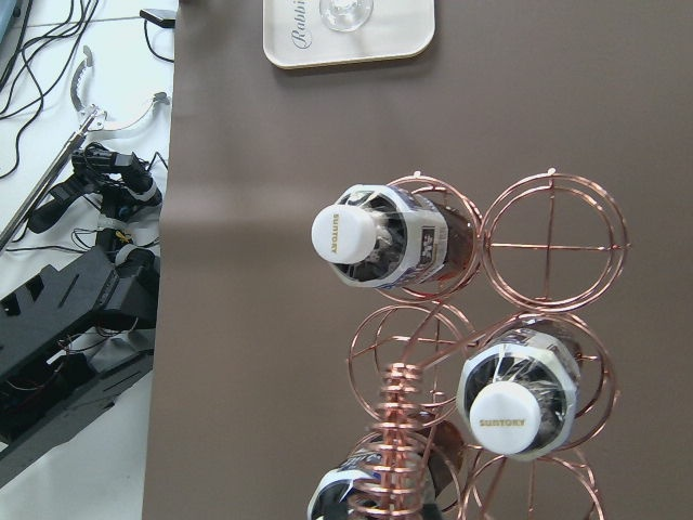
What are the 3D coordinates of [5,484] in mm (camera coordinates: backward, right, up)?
(-801, -547, -356)

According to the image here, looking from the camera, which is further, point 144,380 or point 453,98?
point 144,380

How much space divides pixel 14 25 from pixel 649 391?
1107 mm

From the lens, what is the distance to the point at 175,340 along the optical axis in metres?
0.658

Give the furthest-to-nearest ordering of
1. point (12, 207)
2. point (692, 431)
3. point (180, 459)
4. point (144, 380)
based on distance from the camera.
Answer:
point (12, 207) > point (144, 380) > point (180, 459) > point (692, 431)

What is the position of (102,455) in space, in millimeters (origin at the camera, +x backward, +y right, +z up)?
(-775, -377, -297)

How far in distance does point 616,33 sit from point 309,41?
37.2cm

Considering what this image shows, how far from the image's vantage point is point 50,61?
33.43 inches

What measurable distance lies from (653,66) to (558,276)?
266mm

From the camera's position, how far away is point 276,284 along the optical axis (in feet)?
2.101

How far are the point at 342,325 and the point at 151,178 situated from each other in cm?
36.6

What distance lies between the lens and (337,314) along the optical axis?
62.4 cm

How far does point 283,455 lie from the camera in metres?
0.623

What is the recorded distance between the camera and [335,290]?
24.67 inches

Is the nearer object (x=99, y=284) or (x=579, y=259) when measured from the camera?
(x=579, y=259)

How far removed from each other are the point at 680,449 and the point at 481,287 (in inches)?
10.72

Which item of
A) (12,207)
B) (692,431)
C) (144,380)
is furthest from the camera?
(12,207)

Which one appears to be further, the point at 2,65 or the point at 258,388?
the point at 2,65

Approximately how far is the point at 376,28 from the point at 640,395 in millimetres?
537

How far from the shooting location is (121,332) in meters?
0.764

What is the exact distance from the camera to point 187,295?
2.166 feet

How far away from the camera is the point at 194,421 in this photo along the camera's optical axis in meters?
0.646

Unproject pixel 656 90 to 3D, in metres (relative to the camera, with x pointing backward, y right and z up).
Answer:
(-0.575, 0.355, 0.198)
